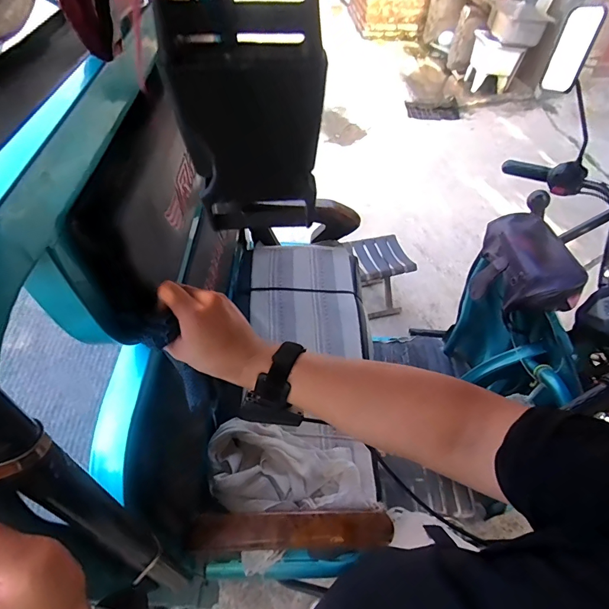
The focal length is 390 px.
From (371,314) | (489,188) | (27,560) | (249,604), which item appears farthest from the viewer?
(489,188)

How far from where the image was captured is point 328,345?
3.090 ft

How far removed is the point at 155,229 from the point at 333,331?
610mm

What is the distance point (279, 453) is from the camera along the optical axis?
720 millimetres

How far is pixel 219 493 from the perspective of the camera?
69.5 centimetres

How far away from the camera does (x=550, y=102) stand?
2.14 m

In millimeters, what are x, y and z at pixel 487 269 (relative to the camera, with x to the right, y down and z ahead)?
(459, -88, 971)

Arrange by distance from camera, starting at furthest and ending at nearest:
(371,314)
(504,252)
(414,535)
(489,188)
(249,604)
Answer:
(489,188) → (371,314) → (249,604) → (504,252) → (414,535)

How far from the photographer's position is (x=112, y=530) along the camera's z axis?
1.100 ft

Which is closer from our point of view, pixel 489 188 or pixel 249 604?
pixel 249 604

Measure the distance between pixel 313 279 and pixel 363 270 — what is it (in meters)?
0.65

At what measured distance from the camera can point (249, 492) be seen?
68.5cm

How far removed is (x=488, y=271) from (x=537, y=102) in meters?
1.94

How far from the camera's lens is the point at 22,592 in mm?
208

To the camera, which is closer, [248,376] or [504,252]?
[248,376]

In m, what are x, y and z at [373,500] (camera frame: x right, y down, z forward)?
(0.122, 0.347, 0.673)

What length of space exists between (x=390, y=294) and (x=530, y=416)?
1.53 meters

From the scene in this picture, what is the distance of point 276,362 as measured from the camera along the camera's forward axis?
15.66 inches

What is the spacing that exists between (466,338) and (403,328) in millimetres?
470

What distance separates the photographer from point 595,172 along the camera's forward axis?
7.450 feet

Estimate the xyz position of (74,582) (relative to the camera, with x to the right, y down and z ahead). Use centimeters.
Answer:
(-14.1, 17.1, 24.0)

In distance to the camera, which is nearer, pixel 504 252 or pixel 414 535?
pixel 414 535

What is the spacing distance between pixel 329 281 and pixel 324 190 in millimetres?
1491
